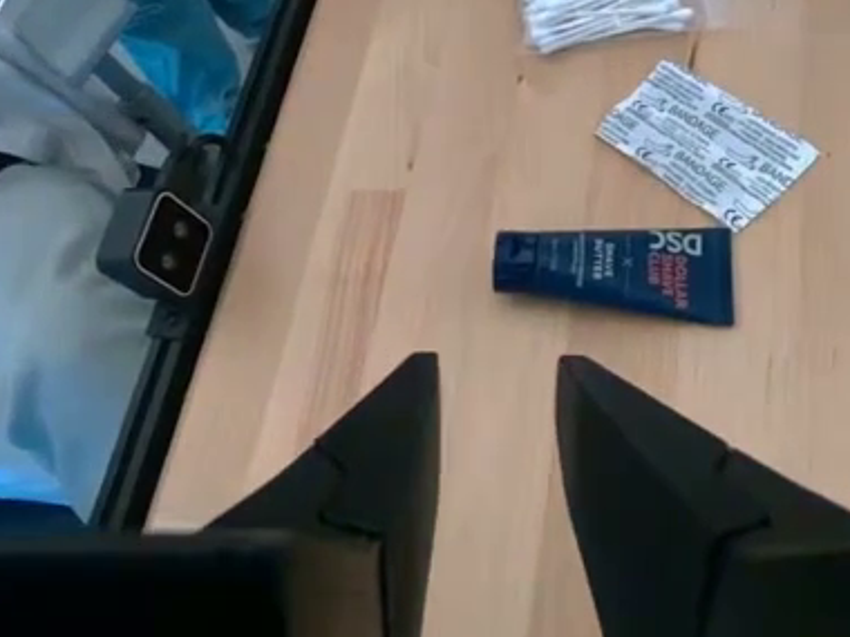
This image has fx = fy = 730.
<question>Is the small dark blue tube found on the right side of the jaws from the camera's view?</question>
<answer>yes</answer>
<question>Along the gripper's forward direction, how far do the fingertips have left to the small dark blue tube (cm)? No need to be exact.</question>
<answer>20 centimeters</answer>
